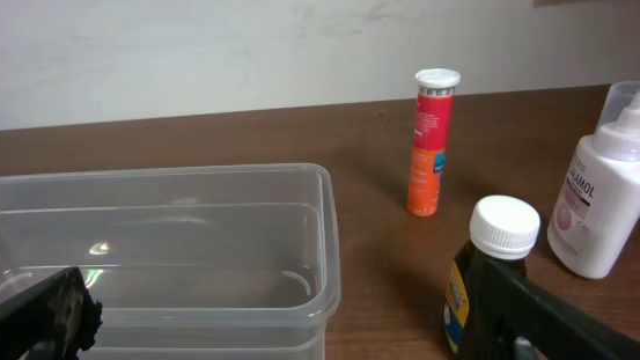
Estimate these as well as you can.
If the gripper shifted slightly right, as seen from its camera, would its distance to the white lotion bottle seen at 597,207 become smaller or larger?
Smaller.
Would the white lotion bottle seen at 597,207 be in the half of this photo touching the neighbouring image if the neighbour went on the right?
Yes.
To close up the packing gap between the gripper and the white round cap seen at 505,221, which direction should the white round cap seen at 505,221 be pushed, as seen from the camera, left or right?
Left.
